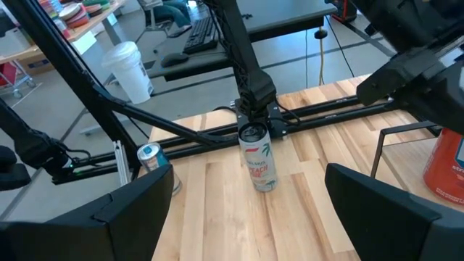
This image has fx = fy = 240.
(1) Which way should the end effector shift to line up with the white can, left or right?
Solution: right
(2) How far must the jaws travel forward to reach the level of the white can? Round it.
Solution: around 30 cm
